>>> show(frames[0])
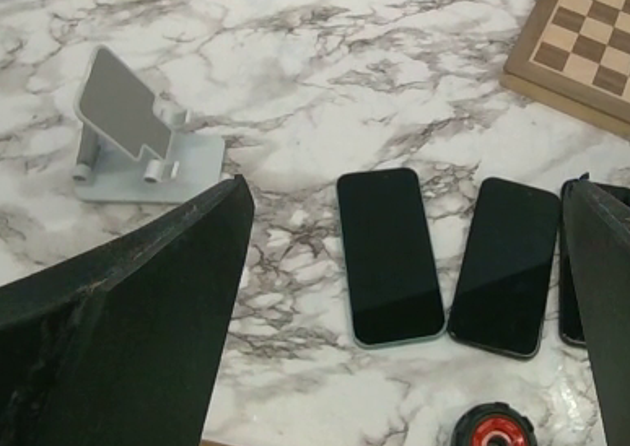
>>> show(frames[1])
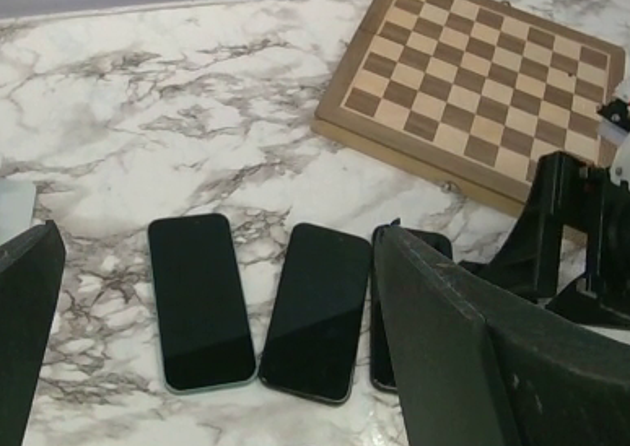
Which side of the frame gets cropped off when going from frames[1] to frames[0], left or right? right
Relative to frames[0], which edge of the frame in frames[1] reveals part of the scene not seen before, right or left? right
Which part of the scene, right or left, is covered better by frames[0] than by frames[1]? left
